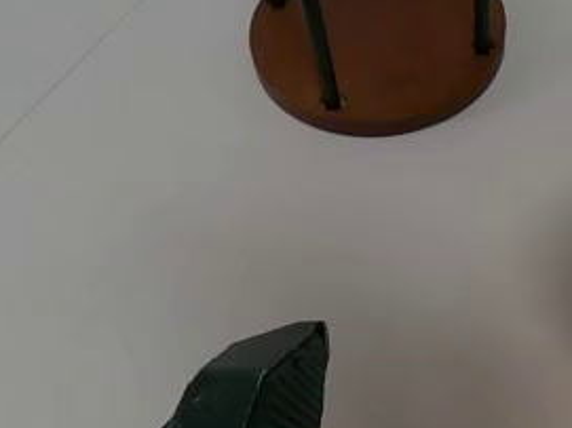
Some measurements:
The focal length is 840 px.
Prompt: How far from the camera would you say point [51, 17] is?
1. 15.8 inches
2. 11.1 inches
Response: 1

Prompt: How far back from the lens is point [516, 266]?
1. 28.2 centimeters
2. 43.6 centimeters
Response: 1

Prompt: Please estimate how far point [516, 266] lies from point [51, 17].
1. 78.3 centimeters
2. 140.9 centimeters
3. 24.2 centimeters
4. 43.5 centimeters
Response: 3

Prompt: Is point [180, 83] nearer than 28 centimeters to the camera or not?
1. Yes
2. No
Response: 2

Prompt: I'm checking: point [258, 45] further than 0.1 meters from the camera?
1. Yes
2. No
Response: 1

